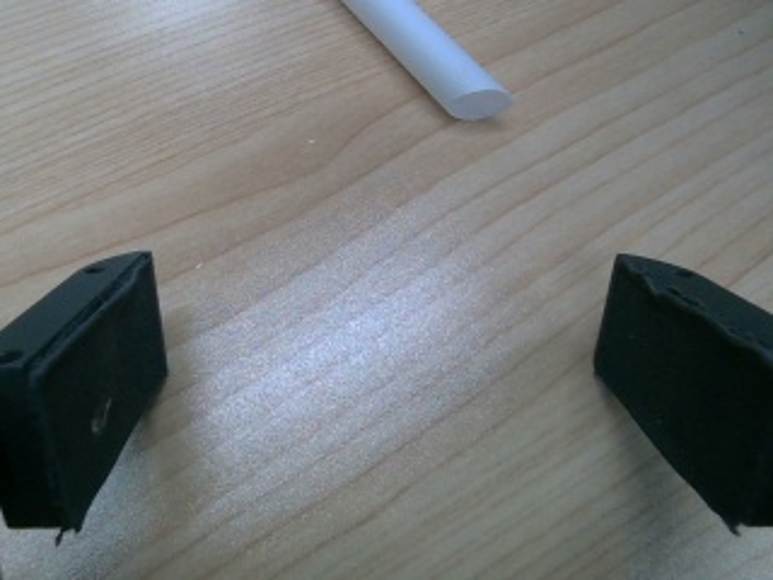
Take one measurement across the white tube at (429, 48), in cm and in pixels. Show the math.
Actual span ≈ 1.2 cm
Edges: (408, 71), (445, 33)
Apparent span = √((445 − 408)² + (71 − 33)²) = 53 px
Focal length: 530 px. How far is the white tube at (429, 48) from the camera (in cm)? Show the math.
Depth = focal length × actual span ÷ apparent span = 530 × 1.2 ÷ 53 = 12.0 cm
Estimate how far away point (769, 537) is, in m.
0.088
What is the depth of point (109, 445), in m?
0.075
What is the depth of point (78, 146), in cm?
12.2
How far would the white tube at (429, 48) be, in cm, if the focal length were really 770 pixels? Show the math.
Depth = focal length × actual span ÷ apparent span = 770 × 1.2 ÷ 53 = 17.4 cm
